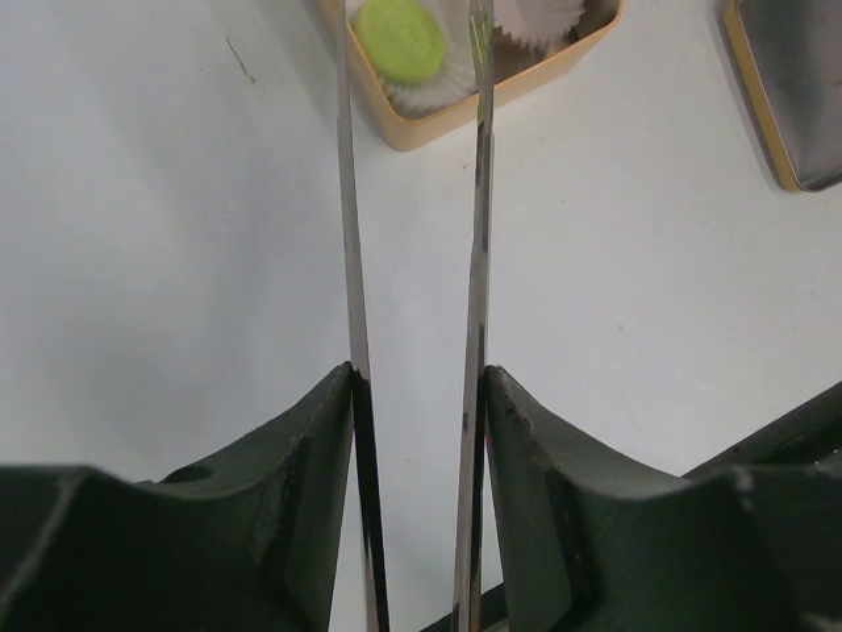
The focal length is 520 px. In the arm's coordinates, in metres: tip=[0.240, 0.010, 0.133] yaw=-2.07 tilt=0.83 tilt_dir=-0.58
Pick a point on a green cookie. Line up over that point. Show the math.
Green cookie: pixel (399, 33)
Spot straight below the gripper: (403, 340)
Offset right in the image ~ -0.001 m
Offset up in the image ~ 0.150 m
Image right, in the arm's axes = (cos(yaw), sin(yaw)) = (cos(-2.07), sin(-2.07)) = (-0.479, -0.878)
Image up, in the arm's axes = (-sin(yaw), cos(yaw)) = (0.878, -0.479)
Move = offset right * image right + offset up * image up = -0.001 * (-0.479, -0.878) + 0.150 * (0.878, -0.479) = (0.132, -0.071) m
New position = tip + move = (0.240, 0.010) + (0.132, -0.071) = (0.372, -0.061) m
Length of the move = sqrt(0.132**2 + (-0.071)**2) = 0.150 m
Lined up already (within 0.02 m)? 0.150 >= 0.02, so no
